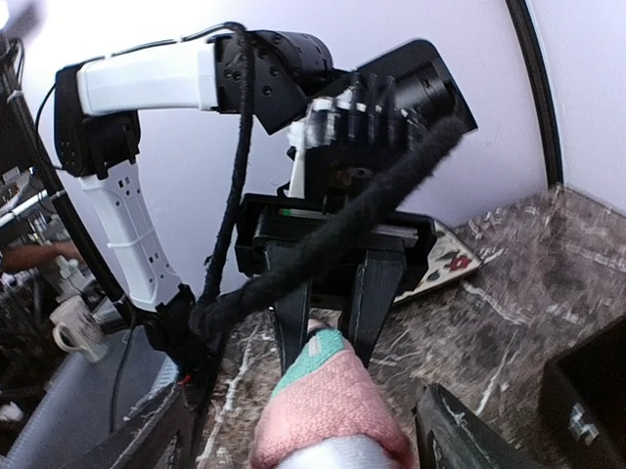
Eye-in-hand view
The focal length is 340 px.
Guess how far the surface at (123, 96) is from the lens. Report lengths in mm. 250
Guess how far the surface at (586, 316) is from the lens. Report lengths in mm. 284
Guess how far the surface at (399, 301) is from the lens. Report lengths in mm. 446
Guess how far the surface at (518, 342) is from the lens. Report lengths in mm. 309
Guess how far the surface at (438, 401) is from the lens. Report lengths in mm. 76
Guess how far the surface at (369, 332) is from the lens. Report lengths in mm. 144
